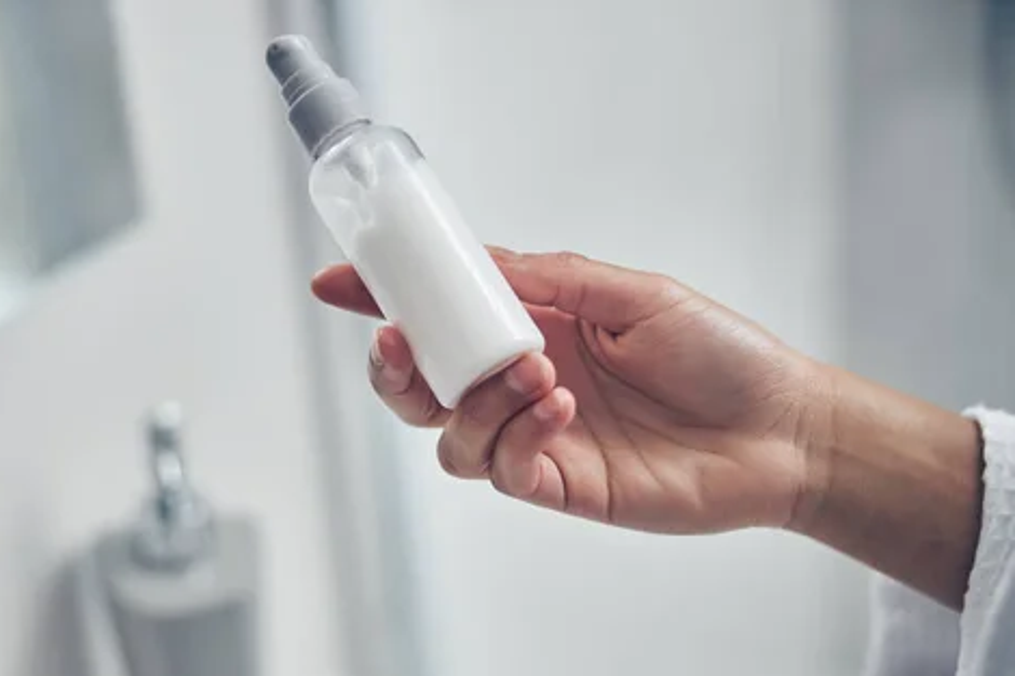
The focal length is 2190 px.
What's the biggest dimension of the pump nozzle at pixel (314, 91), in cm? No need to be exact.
4 centimetres
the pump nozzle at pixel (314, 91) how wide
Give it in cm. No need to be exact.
2 centimetres
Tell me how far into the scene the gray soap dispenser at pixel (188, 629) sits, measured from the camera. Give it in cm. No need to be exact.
94 centimetres
